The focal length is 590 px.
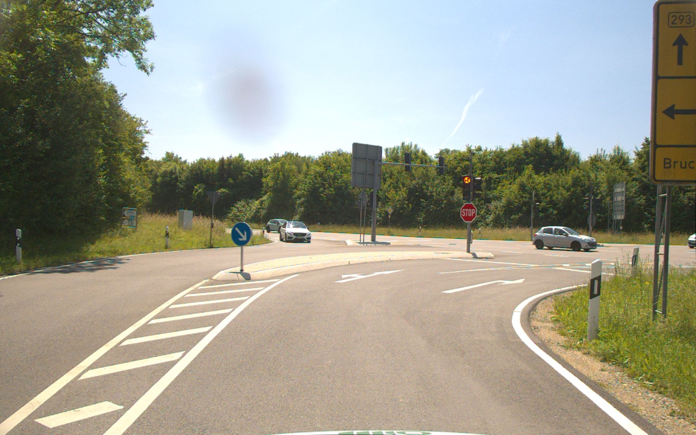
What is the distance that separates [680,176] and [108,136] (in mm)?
27130

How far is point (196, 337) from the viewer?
7189 mm

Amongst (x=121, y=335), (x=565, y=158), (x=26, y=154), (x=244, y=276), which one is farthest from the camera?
(x=565, y=158)

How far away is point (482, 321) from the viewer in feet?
28.4

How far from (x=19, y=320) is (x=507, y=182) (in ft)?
233

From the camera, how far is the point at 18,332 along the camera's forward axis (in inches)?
292

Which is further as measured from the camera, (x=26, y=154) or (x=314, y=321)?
(x=26, y=154)

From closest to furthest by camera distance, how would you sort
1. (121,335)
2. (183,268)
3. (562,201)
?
(121,335) → (183,268) → (562,201)

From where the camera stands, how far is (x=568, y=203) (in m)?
66.7

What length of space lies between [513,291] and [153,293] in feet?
24.7

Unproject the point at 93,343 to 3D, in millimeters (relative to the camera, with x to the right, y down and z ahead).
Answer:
(-3039, 1443, 6835)

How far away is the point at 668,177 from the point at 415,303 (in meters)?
4.56

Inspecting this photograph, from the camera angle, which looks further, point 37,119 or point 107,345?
point 37,119

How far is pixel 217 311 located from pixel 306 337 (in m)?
2.41

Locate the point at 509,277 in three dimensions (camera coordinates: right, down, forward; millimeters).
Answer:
(4262, 1666, 15976)

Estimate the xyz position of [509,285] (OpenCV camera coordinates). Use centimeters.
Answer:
(376, 164, 1412)

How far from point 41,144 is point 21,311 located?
13.6m

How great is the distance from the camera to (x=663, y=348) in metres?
6.49

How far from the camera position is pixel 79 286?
40.9 ft

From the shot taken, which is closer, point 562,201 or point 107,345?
point 107,345

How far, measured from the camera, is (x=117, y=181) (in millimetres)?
29354

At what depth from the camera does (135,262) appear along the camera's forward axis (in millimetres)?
18740

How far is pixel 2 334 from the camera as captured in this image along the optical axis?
746 centimetres
